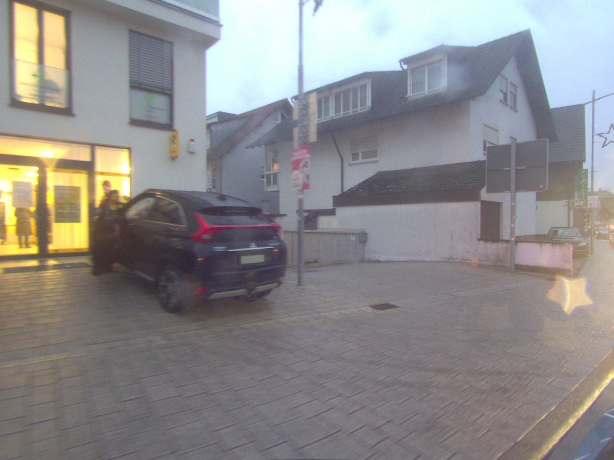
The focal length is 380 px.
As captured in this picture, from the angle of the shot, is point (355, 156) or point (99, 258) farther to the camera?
point (355, 156)

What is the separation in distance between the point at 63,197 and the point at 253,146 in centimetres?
2271

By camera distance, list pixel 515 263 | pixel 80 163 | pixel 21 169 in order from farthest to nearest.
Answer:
pixel 515 263
pixel 80 163
pixel 21 169

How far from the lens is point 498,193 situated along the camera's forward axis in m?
14.4

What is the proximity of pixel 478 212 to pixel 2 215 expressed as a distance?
13519mm

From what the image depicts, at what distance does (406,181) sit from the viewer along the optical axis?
52.3ft

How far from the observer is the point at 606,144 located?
2009 centimetres

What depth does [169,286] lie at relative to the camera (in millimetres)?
5554

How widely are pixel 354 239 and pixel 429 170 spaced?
450cm

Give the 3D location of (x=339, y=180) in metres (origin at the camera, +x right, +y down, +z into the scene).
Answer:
(1.83, -2.71, 21.65)

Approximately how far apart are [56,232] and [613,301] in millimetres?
12495

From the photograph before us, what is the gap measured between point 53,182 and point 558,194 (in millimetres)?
32631

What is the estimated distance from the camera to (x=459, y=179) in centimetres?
1433

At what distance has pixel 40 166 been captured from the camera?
908 cm

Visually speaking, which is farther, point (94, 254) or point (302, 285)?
point (302, 285)

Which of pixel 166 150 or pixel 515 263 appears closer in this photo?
pixel 166 150

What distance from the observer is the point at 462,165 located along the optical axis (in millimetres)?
15868

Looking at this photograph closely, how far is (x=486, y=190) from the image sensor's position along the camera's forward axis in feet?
44.0

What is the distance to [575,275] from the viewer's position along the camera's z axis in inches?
439

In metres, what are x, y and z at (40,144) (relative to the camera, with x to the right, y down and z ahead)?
(-6.35, -1.97, 9.12)

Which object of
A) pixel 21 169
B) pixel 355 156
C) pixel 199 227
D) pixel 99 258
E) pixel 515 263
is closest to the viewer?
pixel 199 227

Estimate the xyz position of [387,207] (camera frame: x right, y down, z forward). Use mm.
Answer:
(3288, -876, 15472)

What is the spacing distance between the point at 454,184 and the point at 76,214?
12183 millimetres
